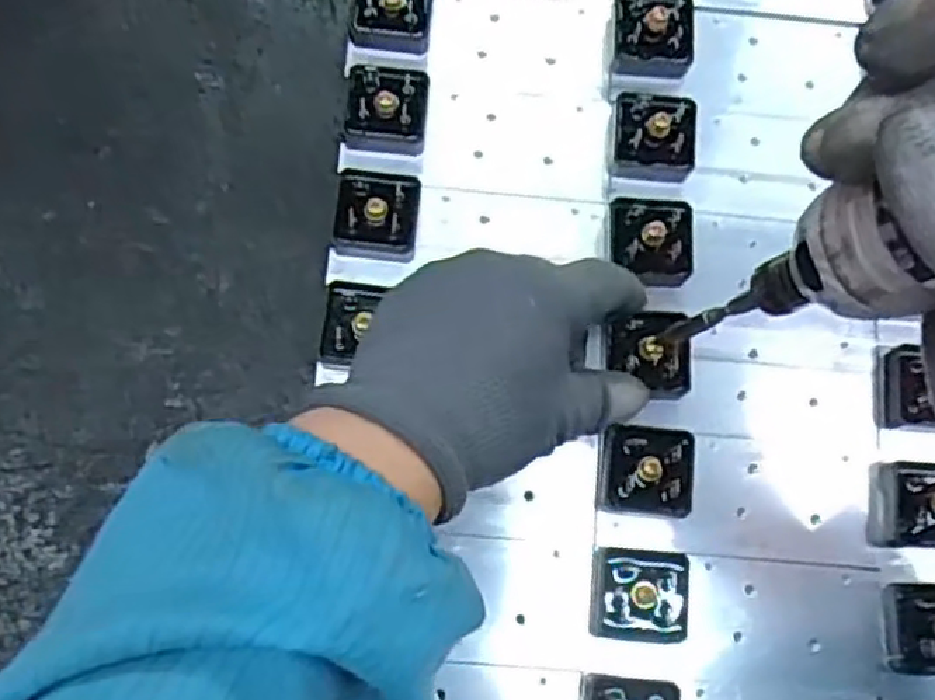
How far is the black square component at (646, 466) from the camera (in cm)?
37.8
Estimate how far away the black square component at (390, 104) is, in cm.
40.4
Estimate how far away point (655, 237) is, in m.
0.385
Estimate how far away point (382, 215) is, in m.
0.385
